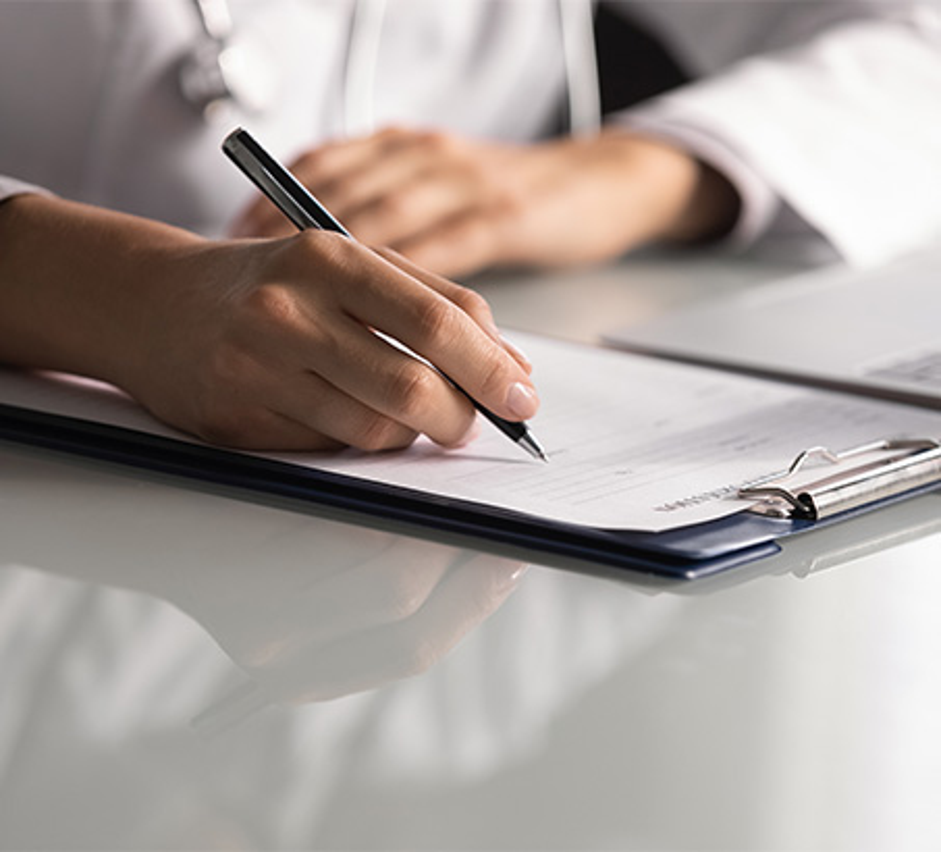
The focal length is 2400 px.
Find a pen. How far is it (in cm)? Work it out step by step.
Position in the image: (323, 219)
Endpoints: (231, 136), (543, 460)
Size in the image = sqrt((543 - 231)^2 + (460 - 136)^2) = 450 px
Actual size ≈ 12.5 cm
Depth = focal length * actual size / size in the image = 2400 * 12.5 / 450 = 66.7 cm
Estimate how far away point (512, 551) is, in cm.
59.6
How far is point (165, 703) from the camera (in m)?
0.513
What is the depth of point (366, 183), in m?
0.926
